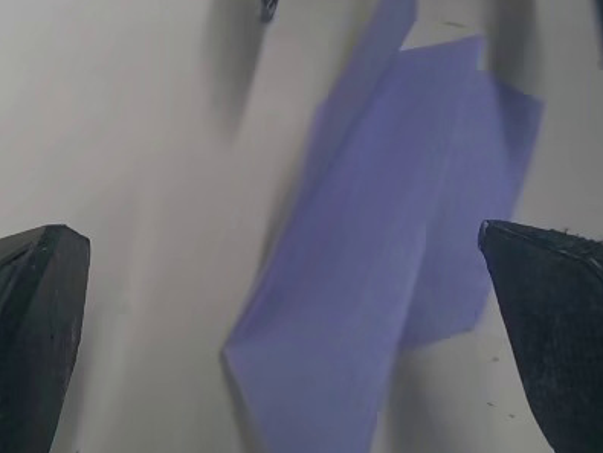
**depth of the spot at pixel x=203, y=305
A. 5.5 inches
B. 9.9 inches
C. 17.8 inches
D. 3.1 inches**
A

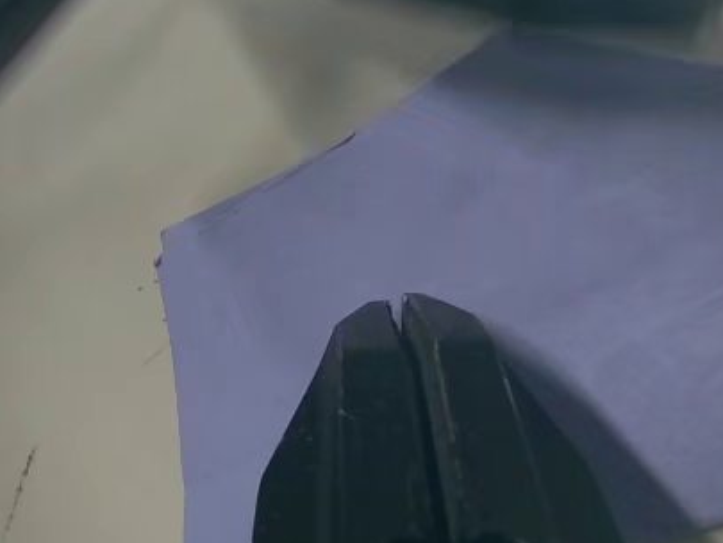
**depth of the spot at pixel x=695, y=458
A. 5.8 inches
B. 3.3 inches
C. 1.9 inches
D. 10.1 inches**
B

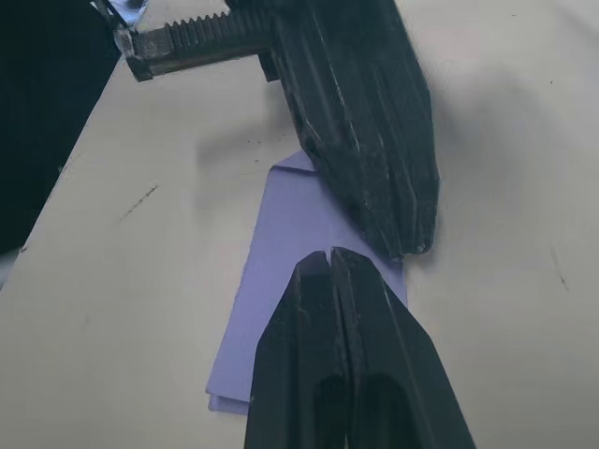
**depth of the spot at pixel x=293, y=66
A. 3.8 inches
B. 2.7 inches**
A

